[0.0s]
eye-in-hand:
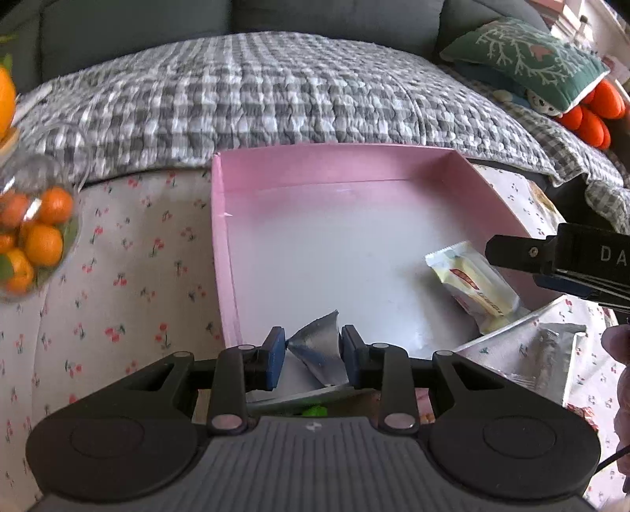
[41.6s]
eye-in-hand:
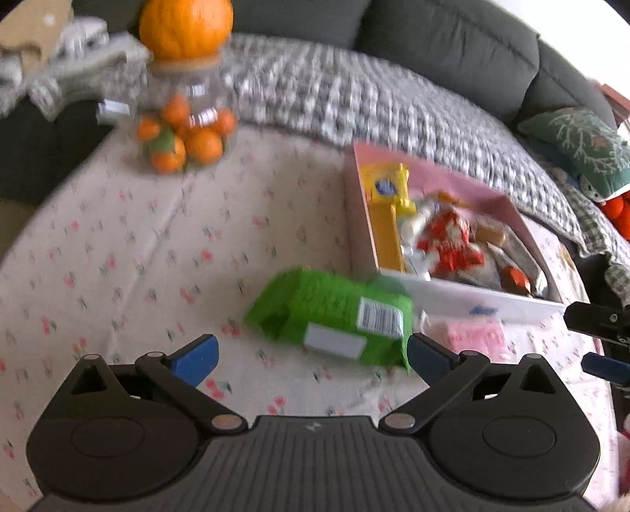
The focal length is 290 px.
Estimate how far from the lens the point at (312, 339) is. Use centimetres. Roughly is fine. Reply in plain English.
The depth at the point at (312, 339) is 18 centimeters.
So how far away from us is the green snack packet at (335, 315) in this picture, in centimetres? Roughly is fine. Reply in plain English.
Relative to the camera, the green snack packet at (335, 315) sits at a depth of 17 centimeters.
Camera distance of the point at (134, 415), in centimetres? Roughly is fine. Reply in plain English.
In this image, the depth of the point at (134, 415) is roughly 5 centimeters.
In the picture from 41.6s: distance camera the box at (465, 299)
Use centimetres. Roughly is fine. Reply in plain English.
The box at (465, 299) sits 22 centimeters from the camera.
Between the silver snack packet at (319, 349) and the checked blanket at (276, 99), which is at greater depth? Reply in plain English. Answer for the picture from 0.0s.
For the silver snack packet at (319, 349) versus the checked blanket at (276, 99), the deeper object is the checked blanket.
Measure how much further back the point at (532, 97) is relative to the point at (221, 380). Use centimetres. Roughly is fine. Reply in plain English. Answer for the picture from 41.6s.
Taking the point at (221, 380) as the reference, the point at (532, 97) is farther away by 46 centimeters.
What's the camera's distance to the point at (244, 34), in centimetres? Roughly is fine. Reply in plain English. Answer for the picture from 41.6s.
The point at (244, 34) has a depth from the camera of 61 centimeters.
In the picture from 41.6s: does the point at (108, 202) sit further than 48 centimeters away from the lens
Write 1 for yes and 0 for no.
0
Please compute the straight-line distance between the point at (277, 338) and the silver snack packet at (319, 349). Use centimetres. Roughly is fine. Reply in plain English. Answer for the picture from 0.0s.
Between the point at (277, 338) and the silver snack packet at (319, 349), the distance is 3 centimeters.
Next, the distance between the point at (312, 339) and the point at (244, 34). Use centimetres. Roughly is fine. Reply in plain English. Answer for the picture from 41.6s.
The 3D distance between the point at (312, 339) and the point at (244, 34) comes to 84 centimeters.
